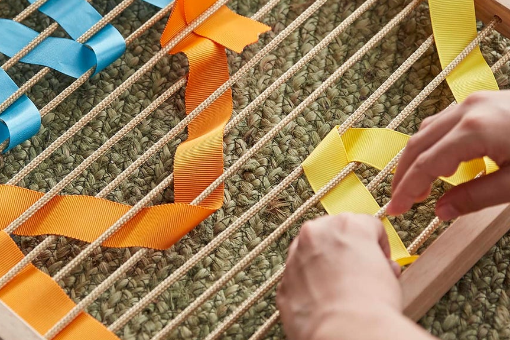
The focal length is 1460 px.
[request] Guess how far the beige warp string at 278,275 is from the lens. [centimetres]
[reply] I'd say 77.0 centimetres.
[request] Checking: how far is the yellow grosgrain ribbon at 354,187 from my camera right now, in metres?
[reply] About 0.799 metres from the camera.
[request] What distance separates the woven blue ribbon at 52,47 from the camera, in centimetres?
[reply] 85.3 centimetres or so.
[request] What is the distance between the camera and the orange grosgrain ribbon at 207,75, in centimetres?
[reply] It's roughly 84.7 centimetres from the lens.
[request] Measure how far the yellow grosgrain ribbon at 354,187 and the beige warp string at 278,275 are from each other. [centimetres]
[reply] roughly 6.8 centimetres
